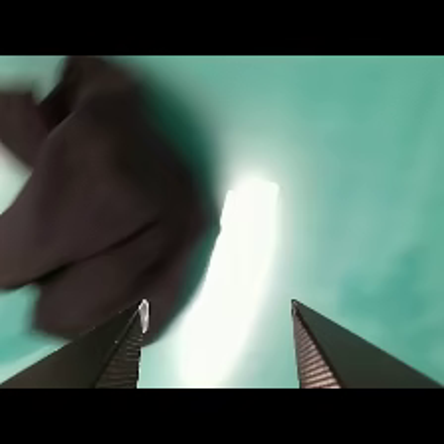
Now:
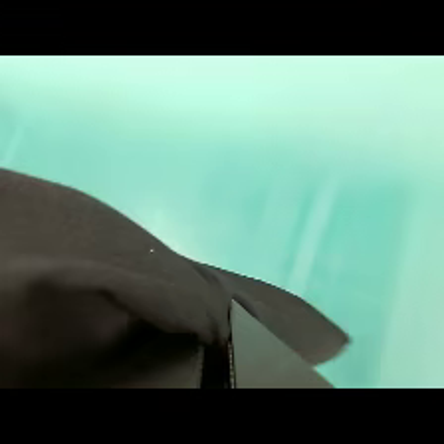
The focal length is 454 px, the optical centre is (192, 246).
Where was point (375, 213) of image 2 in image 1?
out of view
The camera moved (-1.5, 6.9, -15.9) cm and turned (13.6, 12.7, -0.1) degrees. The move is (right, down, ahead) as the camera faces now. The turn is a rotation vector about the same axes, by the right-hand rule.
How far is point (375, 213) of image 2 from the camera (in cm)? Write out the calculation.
Same point in image 1: out of view, so can't triangulate
Estimated depth ≈ 55.0 cm
